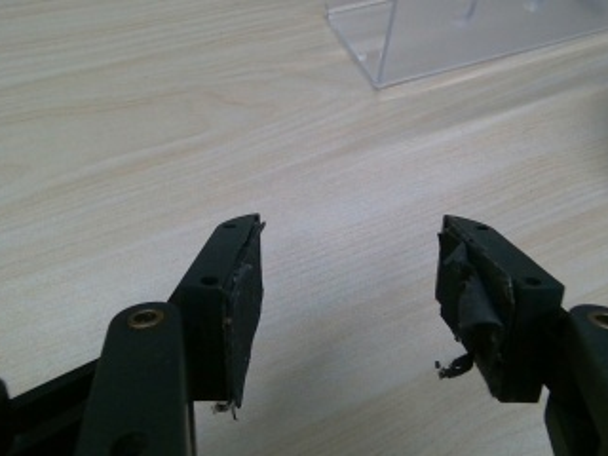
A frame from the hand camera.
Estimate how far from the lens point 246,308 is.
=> Point 246,308 has a depth from the camera of 3 in.
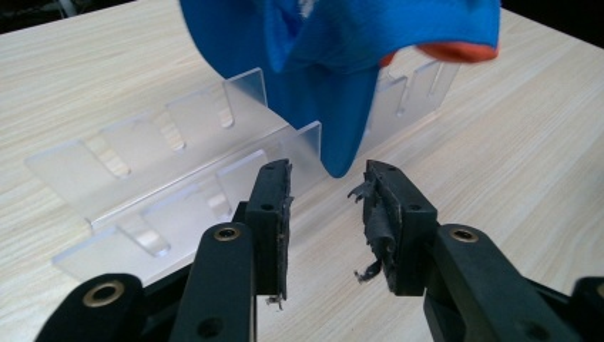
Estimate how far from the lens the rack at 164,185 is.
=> The rack at 164,185 has a depth from the camera of 9 in.
